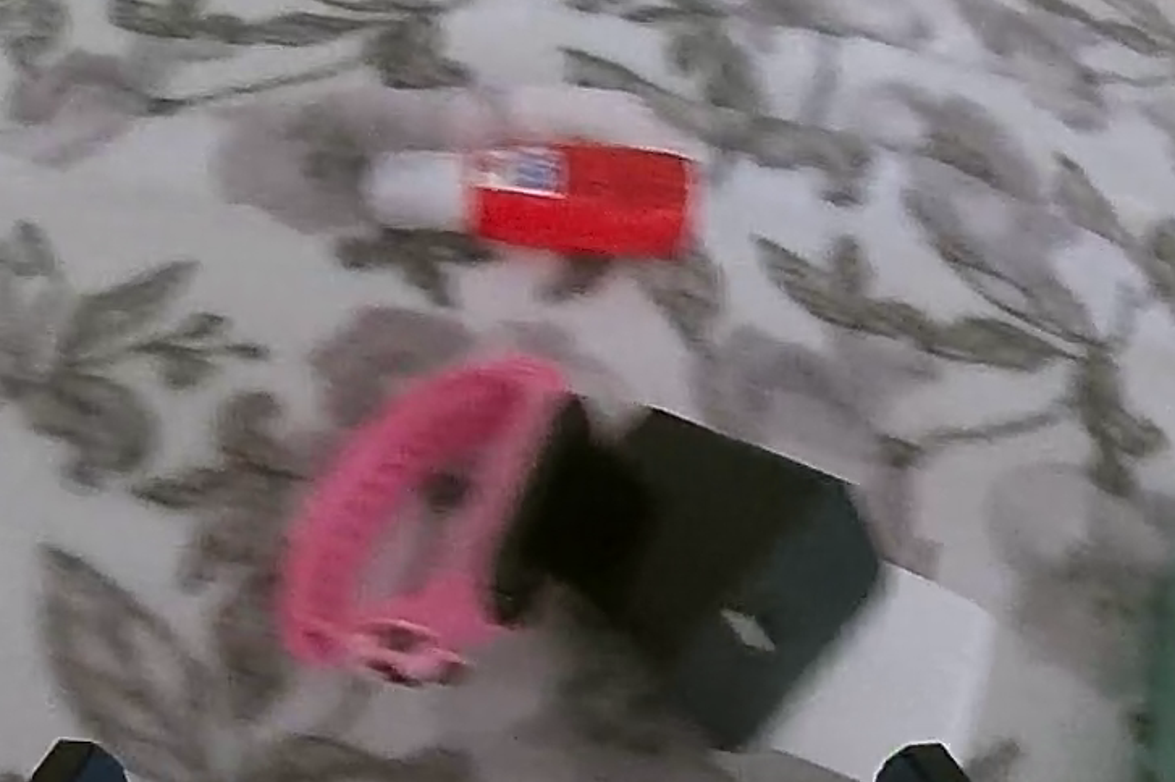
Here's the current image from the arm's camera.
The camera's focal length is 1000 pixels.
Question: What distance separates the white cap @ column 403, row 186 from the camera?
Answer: About 21.7 cm

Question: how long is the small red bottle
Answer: About 7.3 cm

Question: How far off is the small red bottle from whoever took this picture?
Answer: About 21.3 cm

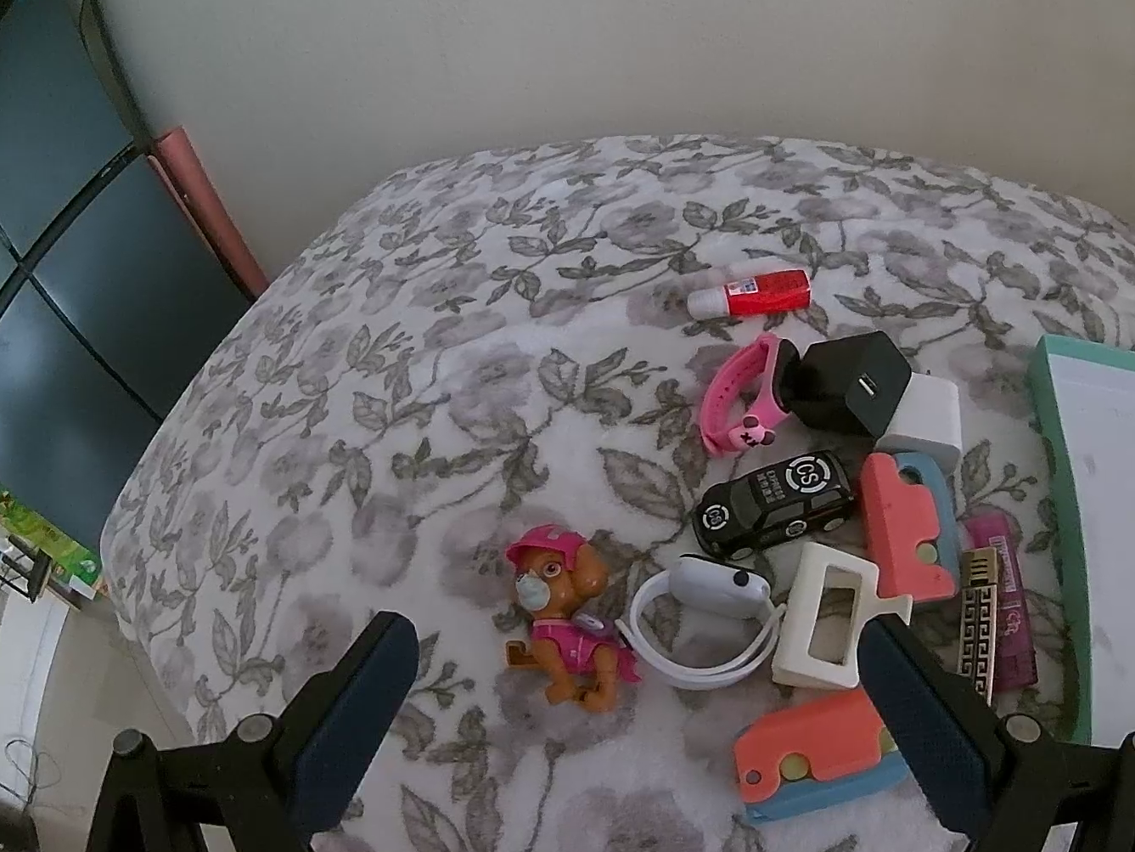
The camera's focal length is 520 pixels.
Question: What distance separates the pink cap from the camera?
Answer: About 21.1 cm

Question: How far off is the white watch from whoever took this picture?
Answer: About 19.0 cm

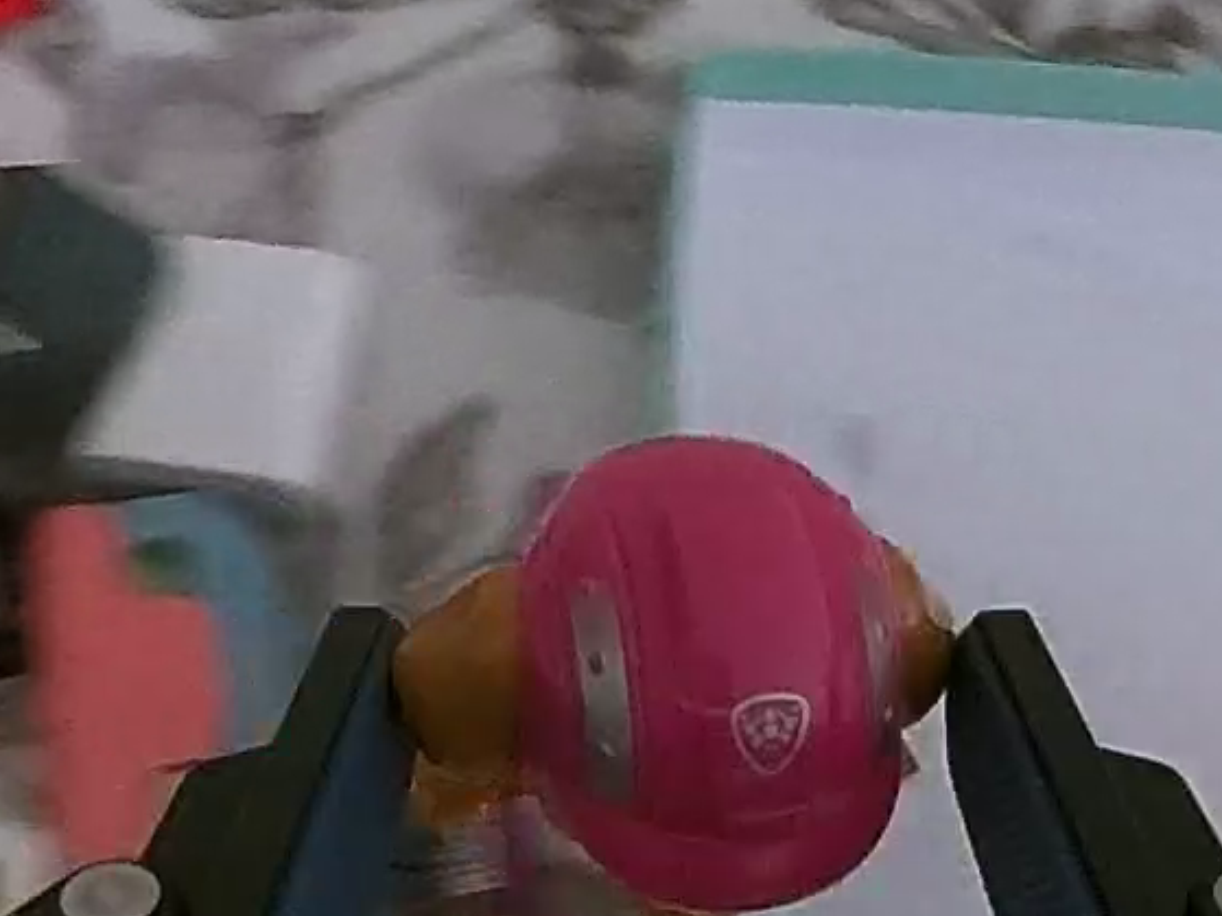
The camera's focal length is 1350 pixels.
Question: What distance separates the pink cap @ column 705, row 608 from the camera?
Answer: About 10.0 cm

